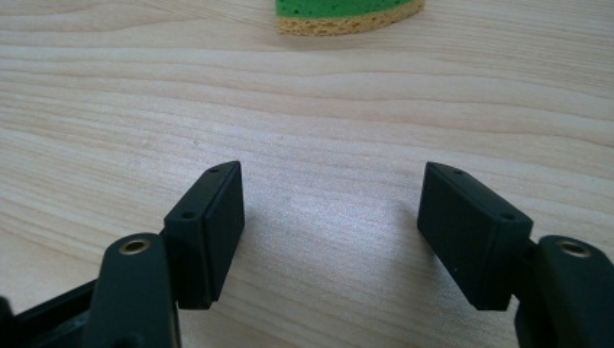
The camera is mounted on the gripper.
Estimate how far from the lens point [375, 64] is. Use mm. around 145 mm
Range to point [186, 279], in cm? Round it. around 7 cm
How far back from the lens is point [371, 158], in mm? around 120 mm
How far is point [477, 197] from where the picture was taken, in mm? around 71 mm
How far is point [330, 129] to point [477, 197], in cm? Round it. around 7 cm
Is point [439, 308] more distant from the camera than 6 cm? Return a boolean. true
